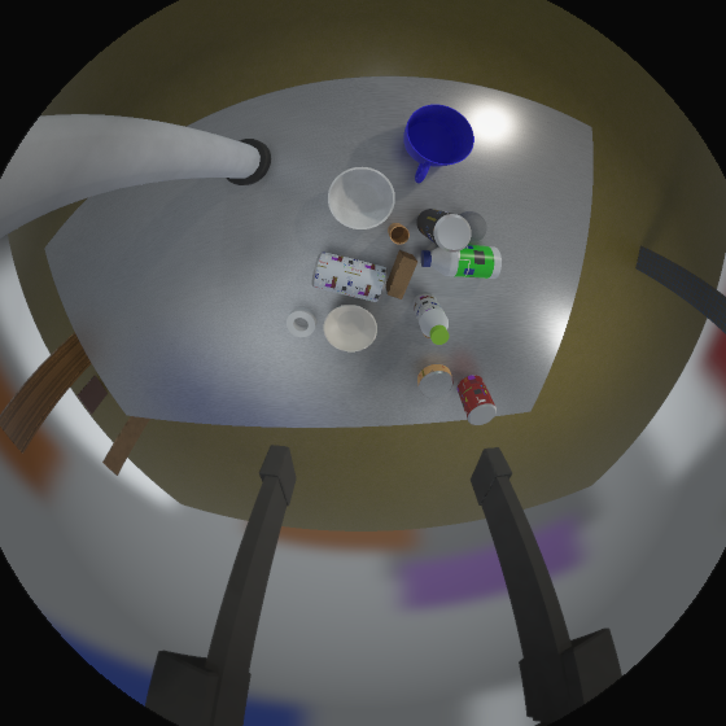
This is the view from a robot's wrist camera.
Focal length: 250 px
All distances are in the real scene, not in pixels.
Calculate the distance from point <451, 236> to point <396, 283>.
14.1 centimetres
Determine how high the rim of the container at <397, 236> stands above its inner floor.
5.2 centimetres
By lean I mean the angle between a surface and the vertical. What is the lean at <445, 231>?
89 deg
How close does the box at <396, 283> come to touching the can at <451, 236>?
4.3 centimetres
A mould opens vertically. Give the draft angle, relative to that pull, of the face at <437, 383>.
90 deg
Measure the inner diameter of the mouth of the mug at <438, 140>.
9.7 centimetres
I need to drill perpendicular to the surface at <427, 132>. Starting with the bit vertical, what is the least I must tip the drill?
0 deg
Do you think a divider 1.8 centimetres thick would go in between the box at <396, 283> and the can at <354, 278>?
nope
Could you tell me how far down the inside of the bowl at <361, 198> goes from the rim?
4.6 centimetres
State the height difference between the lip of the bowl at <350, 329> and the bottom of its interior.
2.7 centimetres
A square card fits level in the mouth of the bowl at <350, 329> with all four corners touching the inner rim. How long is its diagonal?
10.0 centimetres
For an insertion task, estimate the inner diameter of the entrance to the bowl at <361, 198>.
9.6 centimetres
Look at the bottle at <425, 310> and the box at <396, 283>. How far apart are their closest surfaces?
3.8 centimetres
